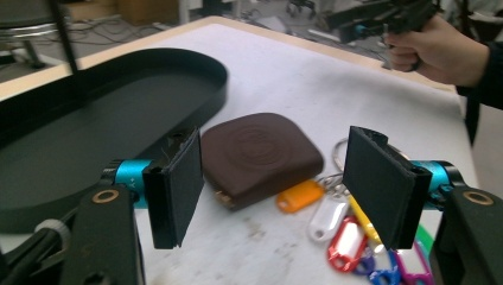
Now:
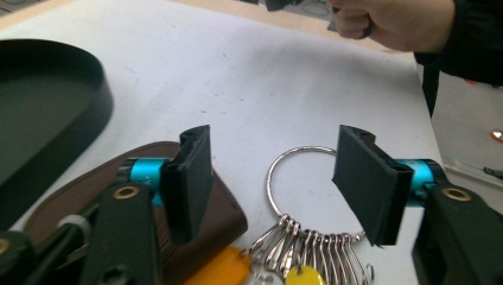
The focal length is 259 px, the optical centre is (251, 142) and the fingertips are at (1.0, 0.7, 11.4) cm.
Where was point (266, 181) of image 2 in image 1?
[332, 151]
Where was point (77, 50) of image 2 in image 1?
[208, 58]
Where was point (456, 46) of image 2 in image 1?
[490, 81]
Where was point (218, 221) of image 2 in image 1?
[303, 159]
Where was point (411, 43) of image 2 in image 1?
[451, 77]
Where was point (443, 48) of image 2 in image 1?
[478, 82]
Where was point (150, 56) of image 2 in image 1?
[248, 69]
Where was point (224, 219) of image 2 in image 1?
[308, 158]
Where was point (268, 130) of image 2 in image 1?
[333, 123]
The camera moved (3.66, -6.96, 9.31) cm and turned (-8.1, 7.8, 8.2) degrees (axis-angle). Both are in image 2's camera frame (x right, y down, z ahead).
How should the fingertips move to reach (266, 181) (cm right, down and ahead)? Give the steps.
Same point in image 1: (332, 151)
Lens distortion: small
Corrected for the turn = (332, 151) rotated by (8.1, -7.8, -8.2) degrees = (293, 106)
Parallax in y = 106 - 181 = -75 px
Pixels from centre = 106 - 142 = -36 px
Depth = (focal length * move down - pixels from centre * move ahead) / parallax = (259 * (-6.96) - (-36) * 9.31) / (-75) = (-1802.64 - (-335.16)) / (-75) = -1467.48 / (-75) = 19.6 cm
Right of the camera = (x - centre x) * depth / focal length = (266 - 251) * 19.6 / 259 = 1.1 cm
Down from the camera = (y - centre y) * depth / focal length = (181 - 142) * 19.6 / 259 = 3.0 cm
Offset = (right, down, depth) - fingertips = (1.1, 3.0, 19.6) - (1.0, 0.7, 11.4) = (0.1, 2.3, 8.2) cm
Between the fingers? no
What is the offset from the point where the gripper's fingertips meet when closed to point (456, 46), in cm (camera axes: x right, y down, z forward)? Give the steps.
Same point in image 1: (490, 81)
Lens distortion: small
Corrected for the turn = (490, 81) rotated by (8.1, -7.8, -8.2) degrees = (429, 20)
Parallax in x = 429 - 456 = -27 px
Pixels from centre = 429 - 251 = 178 px
Depth = (focal length * move right - pixels from centre * move ahead) / parallax = (259 * 3.66 - 178 * 9.31) / (-27) = (947.94 - 1657.18) / (-27) = -709.24 / (-27) = 26.3 cm
Right of the camera: about 21.0 cm
Down from the camera: about -9.9 cm
Offset = (right, down, depth) - fingertips = (21.0, -9.9, 26.3) - (1.0, 0.7, 11.4) = (20.0, -10.6, 14.9) cm
Between the fingers? no
